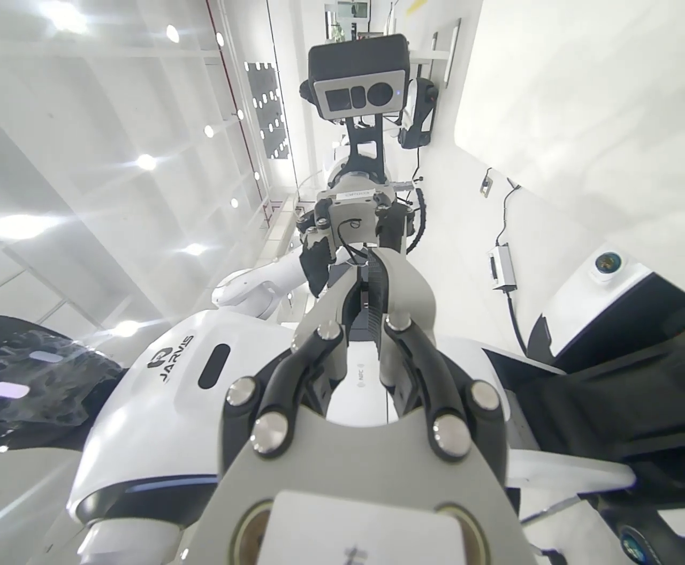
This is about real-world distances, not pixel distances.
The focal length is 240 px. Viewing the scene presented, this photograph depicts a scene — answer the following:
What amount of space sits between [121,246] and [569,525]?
563.1 centimetres

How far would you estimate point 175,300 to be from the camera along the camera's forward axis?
458.1 cm

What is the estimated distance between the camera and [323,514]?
0.156 feet

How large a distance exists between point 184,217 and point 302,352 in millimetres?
6002

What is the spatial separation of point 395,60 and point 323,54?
4.8cm

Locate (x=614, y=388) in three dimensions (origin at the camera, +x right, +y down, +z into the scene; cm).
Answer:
(54.4, 27.0, 51.6)

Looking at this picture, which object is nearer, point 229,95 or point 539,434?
point 539,434

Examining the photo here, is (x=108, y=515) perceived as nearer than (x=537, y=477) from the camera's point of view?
Yes

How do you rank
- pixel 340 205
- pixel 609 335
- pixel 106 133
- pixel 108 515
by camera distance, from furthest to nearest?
1. pixel 106 133
2. pixel 609 335
3. pixel 108 515
4. pixel 340 205

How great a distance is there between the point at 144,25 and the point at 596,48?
6.860 m

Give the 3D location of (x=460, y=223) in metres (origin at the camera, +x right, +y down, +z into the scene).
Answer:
(0.840, -0.350, 2.056)

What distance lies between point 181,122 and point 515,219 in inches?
246.21

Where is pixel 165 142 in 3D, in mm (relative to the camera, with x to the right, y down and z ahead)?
(-3733, -2286, 4500)

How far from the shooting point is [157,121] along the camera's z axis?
4.366 metres

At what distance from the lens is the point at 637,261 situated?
19.14 inches

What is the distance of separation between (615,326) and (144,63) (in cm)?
675.4

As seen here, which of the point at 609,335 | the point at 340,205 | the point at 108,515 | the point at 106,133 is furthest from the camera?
the point at 106,133

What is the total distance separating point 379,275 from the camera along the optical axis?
0.359 ft

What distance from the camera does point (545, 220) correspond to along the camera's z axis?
1.138m

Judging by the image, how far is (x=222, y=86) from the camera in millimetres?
5871

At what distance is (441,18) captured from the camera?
245.1 cm

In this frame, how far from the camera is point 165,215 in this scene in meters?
4.431

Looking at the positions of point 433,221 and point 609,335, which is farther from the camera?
point 433,221
